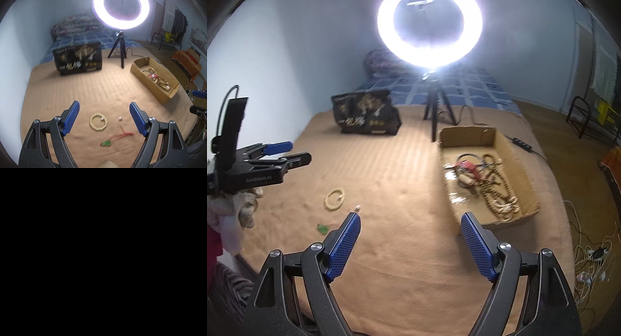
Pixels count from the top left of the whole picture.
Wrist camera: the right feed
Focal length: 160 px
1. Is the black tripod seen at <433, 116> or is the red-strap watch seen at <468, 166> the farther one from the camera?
the black tripod
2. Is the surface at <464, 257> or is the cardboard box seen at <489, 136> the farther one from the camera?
the cardboard box seen at <489, 136>
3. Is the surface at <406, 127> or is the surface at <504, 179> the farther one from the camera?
the surface at <406, 127>
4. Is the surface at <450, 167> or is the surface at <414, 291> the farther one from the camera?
the surface at <450, 167>
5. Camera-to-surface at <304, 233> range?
approximately 29.5 cm
